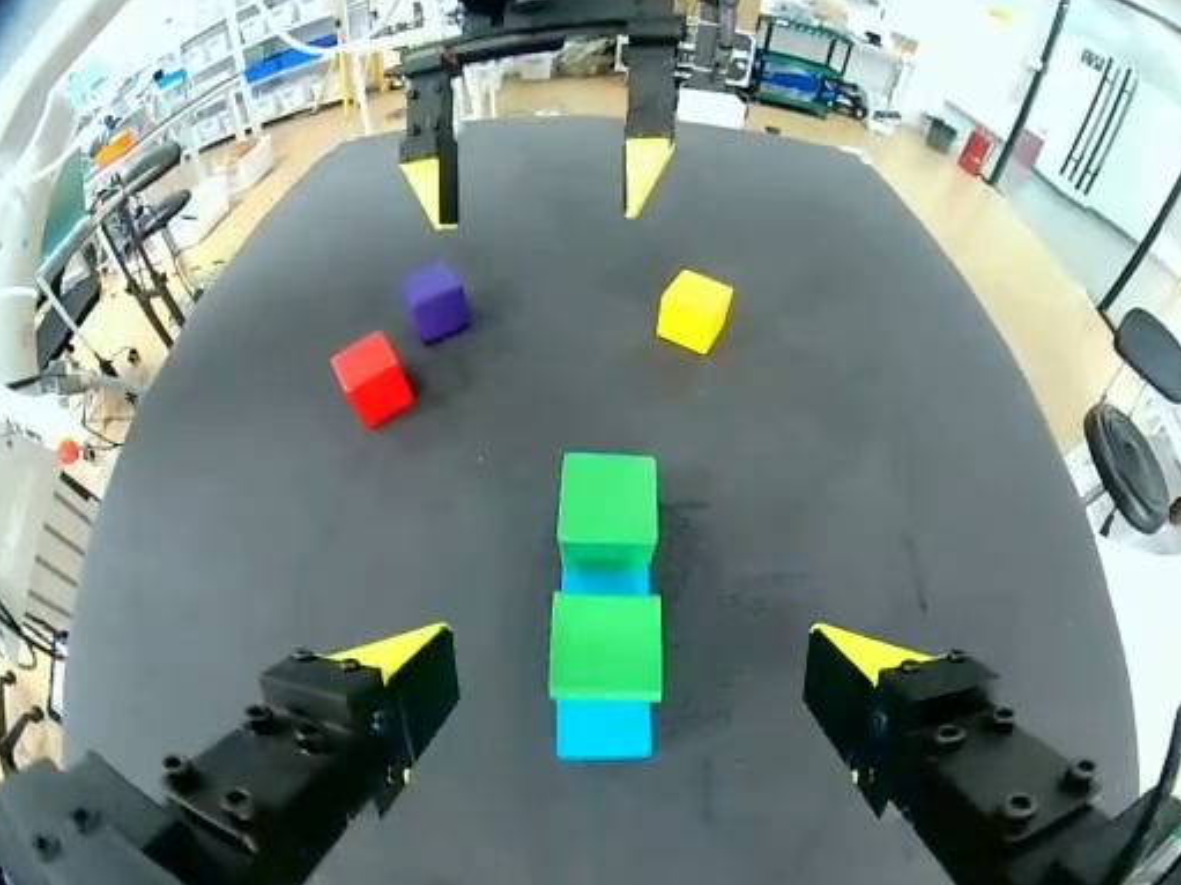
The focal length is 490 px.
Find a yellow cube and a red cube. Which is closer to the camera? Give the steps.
Yellow cube: at (696, 303), depth ≈ 24.7 cm
Red cube: at (368, 373), depth ≈ 20.1 cm
Comparison: 20.1 < 24.7
Closer to the camera: red cube
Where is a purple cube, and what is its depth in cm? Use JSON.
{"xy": [435, 299], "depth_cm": 23.4}
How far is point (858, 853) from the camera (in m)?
0.137
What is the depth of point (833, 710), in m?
0.086
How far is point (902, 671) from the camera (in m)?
0.071
